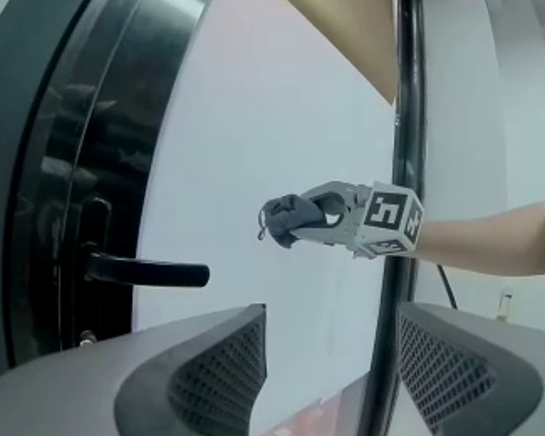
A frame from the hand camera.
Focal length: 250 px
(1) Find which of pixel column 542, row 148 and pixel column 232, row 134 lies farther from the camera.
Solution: Pixel column 542, row 148
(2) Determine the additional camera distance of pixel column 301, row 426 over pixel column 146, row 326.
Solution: ~23.1 cm
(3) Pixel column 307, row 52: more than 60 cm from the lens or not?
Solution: Nope
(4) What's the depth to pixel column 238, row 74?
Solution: ~34.5 cm
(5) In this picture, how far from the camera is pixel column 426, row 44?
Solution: ~77.0 cm
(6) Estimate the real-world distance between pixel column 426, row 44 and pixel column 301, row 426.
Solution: ~137.3 cm
